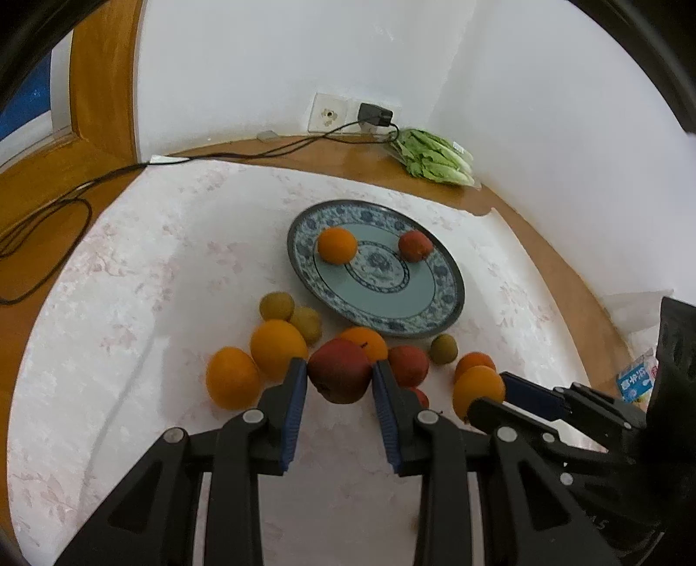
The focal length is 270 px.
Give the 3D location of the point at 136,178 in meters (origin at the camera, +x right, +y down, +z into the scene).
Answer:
(-0.280, -0.167, 0.266)

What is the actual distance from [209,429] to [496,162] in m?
0.796

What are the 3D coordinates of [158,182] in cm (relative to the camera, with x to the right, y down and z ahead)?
(-22.8, -14.7, 26.2)

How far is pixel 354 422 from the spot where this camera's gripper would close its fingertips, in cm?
5.5

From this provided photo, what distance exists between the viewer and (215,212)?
249mm

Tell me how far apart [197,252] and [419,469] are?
0.226 meters

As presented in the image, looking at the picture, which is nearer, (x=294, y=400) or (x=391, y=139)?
(x=294, y=400)

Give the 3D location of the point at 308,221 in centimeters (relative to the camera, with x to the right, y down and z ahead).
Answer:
(-2.8, -7.4, 25.2)

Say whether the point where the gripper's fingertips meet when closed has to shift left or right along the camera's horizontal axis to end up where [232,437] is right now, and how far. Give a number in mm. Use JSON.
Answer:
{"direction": "left", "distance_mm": 31}

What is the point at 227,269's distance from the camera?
0.207 meters

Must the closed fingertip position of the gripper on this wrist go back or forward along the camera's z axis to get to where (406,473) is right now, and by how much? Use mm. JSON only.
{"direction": "back", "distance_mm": 64}

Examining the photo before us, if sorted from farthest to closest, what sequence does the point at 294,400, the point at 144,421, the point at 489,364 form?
the point at 489,364 → the point at 144,421 → the point at 294,400

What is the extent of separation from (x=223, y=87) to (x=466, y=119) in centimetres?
62.4

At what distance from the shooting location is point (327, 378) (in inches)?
4.53

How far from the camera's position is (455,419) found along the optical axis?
0.177 meters

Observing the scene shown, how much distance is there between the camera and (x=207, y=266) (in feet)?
0.669

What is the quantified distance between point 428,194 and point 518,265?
19.7 cm

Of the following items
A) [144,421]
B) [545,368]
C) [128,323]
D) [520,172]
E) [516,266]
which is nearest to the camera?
[144,421]

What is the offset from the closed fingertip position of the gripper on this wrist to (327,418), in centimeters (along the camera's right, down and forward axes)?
(-0.6, 4.1, 2.6)

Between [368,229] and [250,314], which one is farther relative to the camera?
[368,229]

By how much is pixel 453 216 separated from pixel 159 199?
1.377ft

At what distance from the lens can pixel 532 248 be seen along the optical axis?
0.451 meters

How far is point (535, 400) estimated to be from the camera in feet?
0.416

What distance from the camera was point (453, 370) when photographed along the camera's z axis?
0.203 metres

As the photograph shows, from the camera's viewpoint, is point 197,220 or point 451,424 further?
point 197,220

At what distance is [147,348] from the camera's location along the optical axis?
14.7 cm

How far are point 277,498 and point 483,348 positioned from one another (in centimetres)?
21.7
